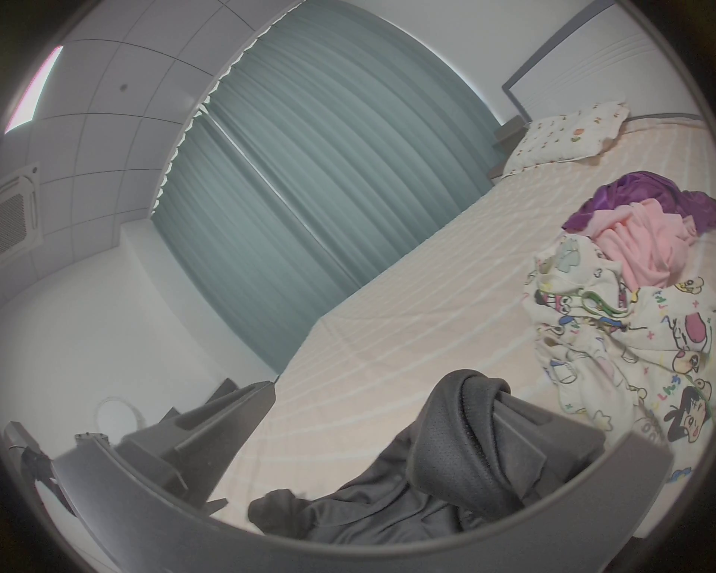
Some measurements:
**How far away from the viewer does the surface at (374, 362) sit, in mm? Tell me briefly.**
From where the picture was taken, the surface at (374, 362) is about 462 mm away.

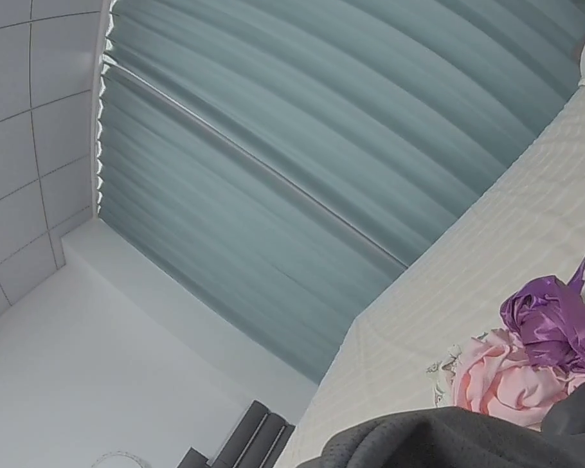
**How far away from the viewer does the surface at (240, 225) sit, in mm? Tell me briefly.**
From where the picture was taken, the surface at (240, 225) is about 2339 mm away.

